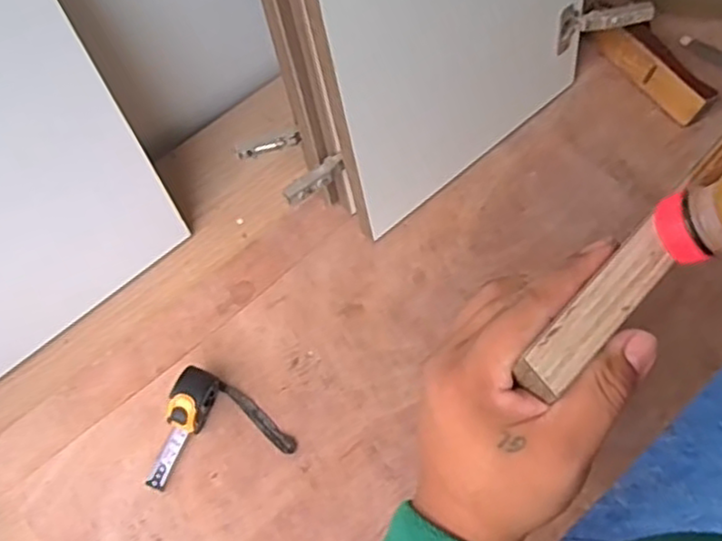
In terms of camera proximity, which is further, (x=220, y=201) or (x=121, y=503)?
(x=220, y=201)

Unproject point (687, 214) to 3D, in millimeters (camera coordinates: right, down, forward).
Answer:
(129, -22, 278)

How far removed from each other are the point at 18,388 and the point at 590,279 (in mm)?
647

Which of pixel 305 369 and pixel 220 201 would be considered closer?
pixel 305 369

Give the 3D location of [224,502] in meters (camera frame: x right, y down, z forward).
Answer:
(-0.136, 0.231, 0.683)

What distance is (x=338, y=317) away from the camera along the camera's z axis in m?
0.764

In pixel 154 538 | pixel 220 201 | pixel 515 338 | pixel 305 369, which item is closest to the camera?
pixel 515 338

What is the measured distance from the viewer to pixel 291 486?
27.28 inches

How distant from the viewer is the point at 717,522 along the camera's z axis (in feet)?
4.208

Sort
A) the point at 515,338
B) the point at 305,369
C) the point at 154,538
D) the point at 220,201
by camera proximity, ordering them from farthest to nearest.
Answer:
the point at 220,201 → the point at 305,369 → the point at 154,538 → the point at 515,338

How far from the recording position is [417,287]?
0.782 metres

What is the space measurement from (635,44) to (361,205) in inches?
16.52

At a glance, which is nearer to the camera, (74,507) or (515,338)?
(515,338)

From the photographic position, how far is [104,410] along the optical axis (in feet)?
2.336

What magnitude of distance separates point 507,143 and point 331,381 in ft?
1.208

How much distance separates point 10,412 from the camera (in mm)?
709

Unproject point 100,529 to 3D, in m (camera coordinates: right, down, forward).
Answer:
(-0.255, 0.254, 0.667)

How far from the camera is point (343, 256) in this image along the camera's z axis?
31.19 inches

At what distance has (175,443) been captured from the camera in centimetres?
69.5

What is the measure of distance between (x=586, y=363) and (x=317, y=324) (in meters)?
0.495

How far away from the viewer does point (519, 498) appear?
285 mm

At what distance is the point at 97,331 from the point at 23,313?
0.079 m

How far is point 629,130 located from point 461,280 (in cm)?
30.2
